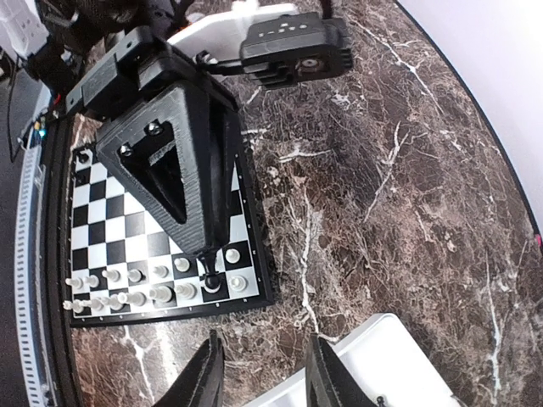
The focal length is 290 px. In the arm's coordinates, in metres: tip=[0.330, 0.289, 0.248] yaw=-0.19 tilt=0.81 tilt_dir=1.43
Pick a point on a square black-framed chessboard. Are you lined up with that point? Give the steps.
Square black-framed chessboard: at (115, 236)
Going straight down, the gripper lands at: (276, 322)
Error right in the picture ≈ -0.208 m
Error up in the picture ≈ 0.098 m
Picture right, in the arm's axes = (cos(yaw), sin(yaw)) = (cos(-0.19), sin(-0.19)) = (0.982, -0.189)
Picture up, in the arm's axes = (-sin(yaw), cos(yaw)) = (0.189, 0.982)
Move = error right × picture right + error up × picture up = -0.208 × (0.982, -0.189) + 0.098 × (0.189, 0.982) = (-0.186, 0.136) m
New position = tip + move = (0.330, 0.289) + (-0.186, 0.136) = (0.144, 0.425) m
Distance to move = √((-0.186)² + 0.136²) = 0.230 m
Lined up (within 0.02 m)? 0.230 ≥ 0.02, so no
